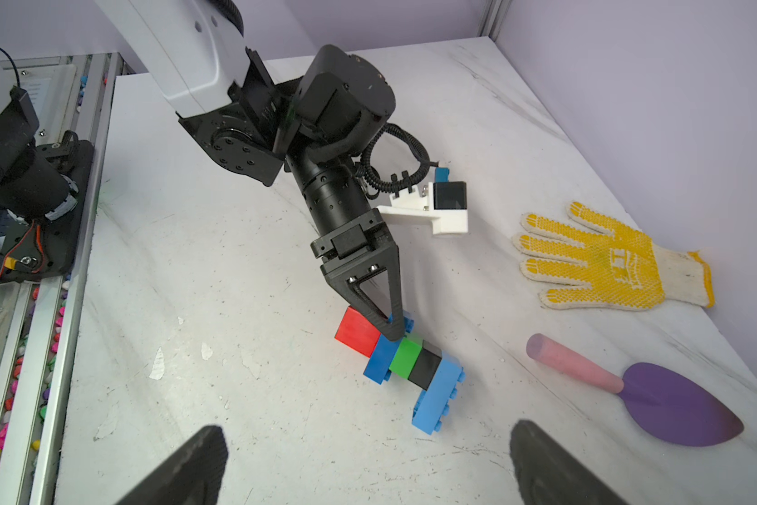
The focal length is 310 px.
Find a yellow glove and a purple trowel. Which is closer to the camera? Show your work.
Yellow glove: at (620, 271), depth ~ 38.9 cm
Purple trowel: at (674, 409), depth ~ 31.1 cm
Depths: 31.1 < 38.9
Answer: purple trowel
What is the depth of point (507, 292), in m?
0.374
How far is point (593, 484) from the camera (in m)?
0.068
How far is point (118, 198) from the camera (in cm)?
40.0
